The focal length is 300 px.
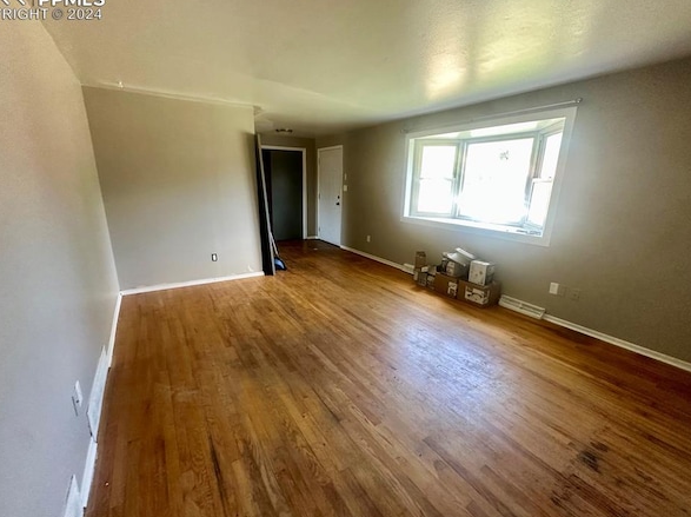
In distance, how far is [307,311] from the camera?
10.8ft

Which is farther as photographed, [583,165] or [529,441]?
[583,165]

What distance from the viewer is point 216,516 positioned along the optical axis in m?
1.27

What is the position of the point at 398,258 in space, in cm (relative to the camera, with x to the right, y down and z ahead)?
(86, 0, 497)

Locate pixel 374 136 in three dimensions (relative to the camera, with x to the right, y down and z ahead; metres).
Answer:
(0.48, -2.06, 5.11)

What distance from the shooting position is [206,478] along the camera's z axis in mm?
1429

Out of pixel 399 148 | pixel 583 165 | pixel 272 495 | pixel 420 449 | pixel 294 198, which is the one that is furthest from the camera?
pixel 294 198

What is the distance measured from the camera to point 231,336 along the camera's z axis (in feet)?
8.95

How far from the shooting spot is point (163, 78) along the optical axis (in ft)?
8.92

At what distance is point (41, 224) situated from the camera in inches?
50.3

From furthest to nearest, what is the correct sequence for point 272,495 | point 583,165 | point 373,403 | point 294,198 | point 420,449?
point 294,198, point 583,165, point 373,403, point 420,449, point 272,495

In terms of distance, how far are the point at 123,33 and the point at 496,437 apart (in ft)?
10.9

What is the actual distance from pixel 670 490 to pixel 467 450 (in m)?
0.91

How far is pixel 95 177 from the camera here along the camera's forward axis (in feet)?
9.72

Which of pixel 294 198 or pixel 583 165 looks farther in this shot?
pixel 294 198

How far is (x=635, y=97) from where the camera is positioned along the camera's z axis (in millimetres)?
2505

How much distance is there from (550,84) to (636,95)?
0.66m

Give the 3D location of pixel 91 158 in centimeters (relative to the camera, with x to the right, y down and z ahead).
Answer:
(-247, -97, 283)

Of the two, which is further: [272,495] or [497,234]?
[497,234]

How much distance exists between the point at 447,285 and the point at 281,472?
2.93 meters

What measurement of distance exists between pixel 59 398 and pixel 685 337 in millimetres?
4020

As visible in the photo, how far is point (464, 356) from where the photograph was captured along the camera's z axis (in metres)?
2.55

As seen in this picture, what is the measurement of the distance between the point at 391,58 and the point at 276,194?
4629 mm
